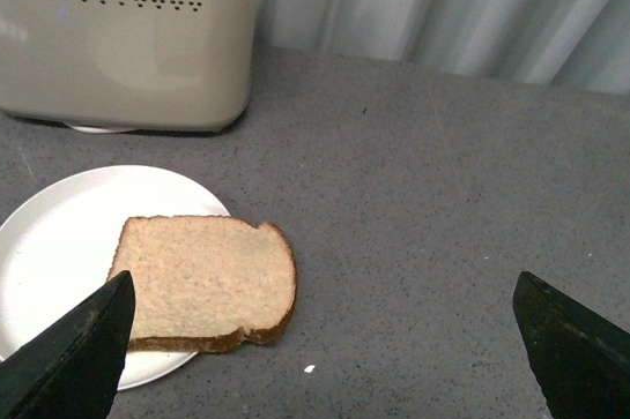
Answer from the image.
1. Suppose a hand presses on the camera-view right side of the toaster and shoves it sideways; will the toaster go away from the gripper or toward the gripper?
away from the gripper
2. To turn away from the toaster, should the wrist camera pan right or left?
right
